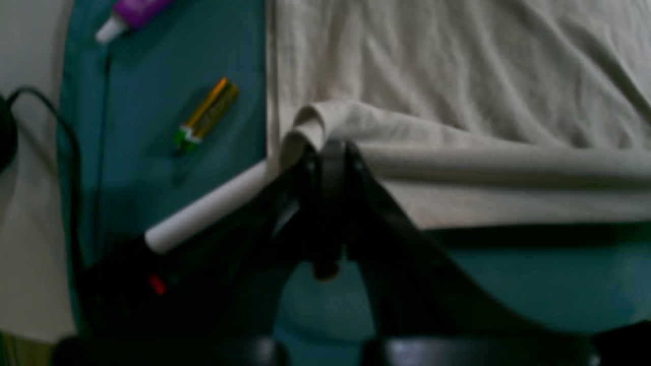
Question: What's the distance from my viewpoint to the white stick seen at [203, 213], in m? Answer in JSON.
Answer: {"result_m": 0.163}

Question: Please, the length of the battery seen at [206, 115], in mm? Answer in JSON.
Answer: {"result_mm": 53}

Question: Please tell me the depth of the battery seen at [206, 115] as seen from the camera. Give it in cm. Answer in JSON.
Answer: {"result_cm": 16.7}

